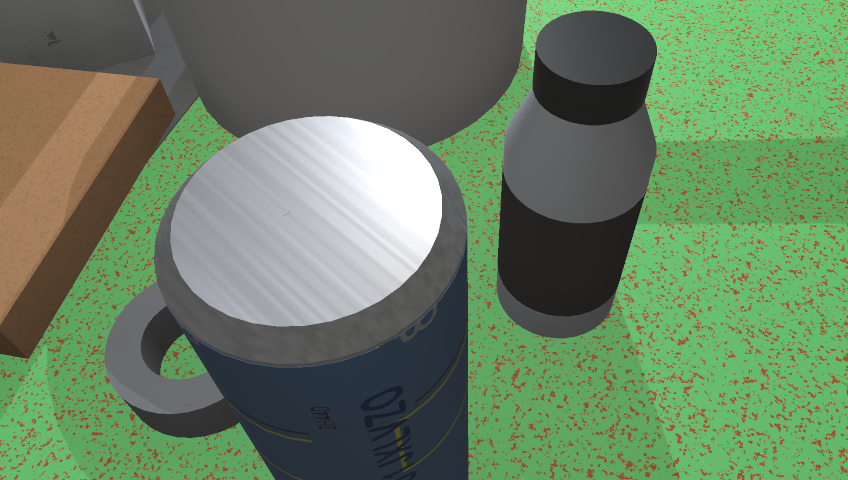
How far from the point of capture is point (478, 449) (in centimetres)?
22.9

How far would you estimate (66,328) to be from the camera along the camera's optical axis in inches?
10.45

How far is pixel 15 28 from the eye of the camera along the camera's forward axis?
32.8cm

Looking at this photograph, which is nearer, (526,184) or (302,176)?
(302,176)

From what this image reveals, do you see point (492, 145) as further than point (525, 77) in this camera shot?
No

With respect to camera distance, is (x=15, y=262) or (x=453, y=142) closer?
(x=15, y=262)

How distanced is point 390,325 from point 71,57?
0.31 meters

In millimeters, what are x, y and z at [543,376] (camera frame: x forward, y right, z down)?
(244, 41, 47)

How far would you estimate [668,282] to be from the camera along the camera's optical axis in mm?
264

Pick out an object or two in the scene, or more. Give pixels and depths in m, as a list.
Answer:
- can (328, 297): 0.107 m

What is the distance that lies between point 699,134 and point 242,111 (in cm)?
19.7

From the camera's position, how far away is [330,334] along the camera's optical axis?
10.5 centimetres

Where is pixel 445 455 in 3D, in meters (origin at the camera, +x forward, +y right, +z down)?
(0.161, 0.005, 0.049)

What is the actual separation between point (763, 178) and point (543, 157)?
0.485ft

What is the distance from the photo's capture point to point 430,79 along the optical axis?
0.28 meters

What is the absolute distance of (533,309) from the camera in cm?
24.2

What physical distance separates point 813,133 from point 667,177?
7.1cm

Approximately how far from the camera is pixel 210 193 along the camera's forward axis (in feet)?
0.40
